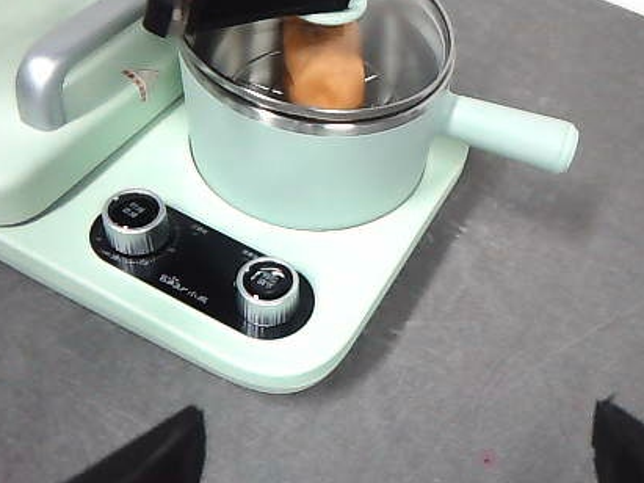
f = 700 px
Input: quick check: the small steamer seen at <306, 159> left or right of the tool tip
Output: Left.
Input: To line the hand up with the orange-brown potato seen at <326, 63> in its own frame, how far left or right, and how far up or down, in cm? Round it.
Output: Left by 4 centimetres, up by 3 centimetres.
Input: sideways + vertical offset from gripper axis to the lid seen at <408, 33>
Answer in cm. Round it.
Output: Right by 1 centimetre, up by 4 centimetres.
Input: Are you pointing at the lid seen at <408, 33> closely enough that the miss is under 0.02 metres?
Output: No.
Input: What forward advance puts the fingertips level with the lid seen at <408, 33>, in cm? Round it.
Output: Roughly 35 centimetres.
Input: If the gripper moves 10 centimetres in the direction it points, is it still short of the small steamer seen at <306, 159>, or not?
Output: Yes.
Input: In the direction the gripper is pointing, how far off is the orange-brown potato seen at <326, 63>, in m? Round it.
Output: Roughly 0.31 metres.
